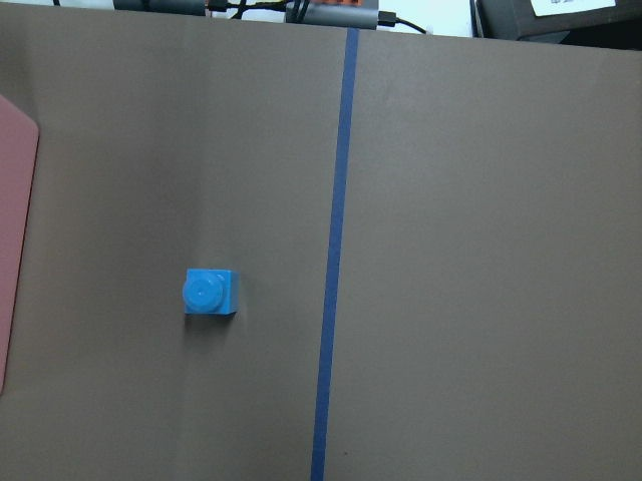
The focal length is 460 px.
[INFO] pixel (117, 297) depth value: 36 centimetres.
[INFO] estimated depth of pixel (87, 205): 37 centimetres.
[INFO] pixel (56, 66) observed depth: 38 centimetres.
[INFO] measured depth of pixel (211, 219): 37 centimetres.
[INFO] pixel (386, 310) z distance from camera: 37 centimetres.
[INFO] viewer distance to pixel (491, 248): 38 centimetres.
